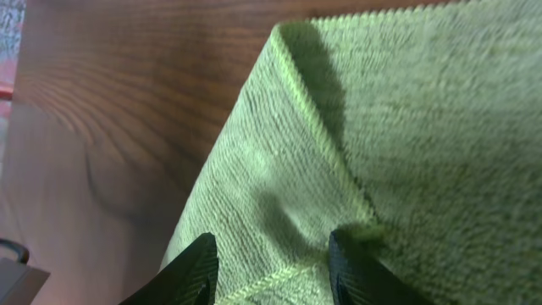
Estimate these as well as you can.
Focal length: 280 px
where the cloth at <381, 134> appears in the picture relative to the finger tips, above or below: Above.
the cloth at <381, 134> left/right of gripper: Right.
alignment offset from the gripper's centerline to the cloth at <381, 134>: 3.6cm right / 4.0cm up.
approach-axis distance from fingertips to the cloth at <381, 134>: 1.1cm.
